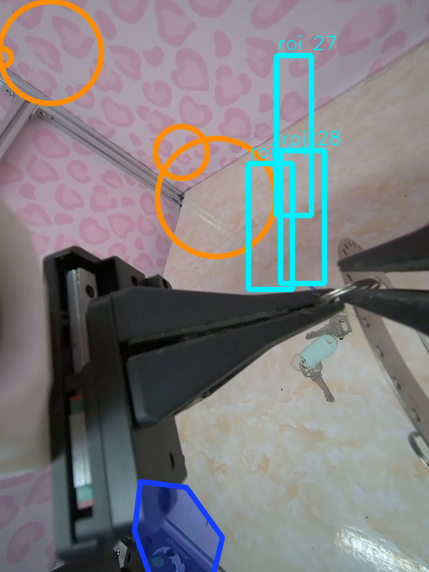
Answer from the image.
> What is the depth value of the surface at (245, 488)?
298mm
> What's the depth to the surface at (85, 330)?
91mm
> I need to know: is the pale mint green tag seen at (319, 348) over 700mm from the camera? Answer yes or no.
No
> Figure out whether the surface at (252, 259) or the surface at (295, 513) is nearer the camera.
The surface at (295, 513)
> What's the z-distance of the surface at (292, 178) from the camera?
435mm
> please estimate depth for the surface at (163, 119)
562mm
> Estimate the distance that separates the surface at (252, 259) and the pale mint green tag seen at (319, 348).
193mm
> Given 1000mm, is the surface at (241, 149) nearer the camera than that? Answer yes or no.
Yes
